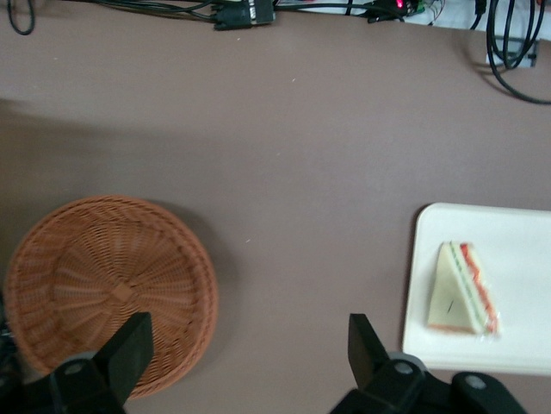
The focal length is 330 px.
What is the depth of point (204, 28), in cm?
49.7
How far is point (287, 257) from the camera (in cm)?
52.4
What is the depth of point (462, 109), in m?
0.522
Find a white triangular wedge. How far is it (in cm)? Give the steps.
Pixel: (462, 289)
Endpoints: (462, 334), (469, 244)
Size in the image = √((469 - 462)² + (334 - 244)²) = 90 px
Real size ≈ 13.9 cm
Depth = focal length · real size / size in the image = 330 · 13.9 / 90 = 51.0 cm
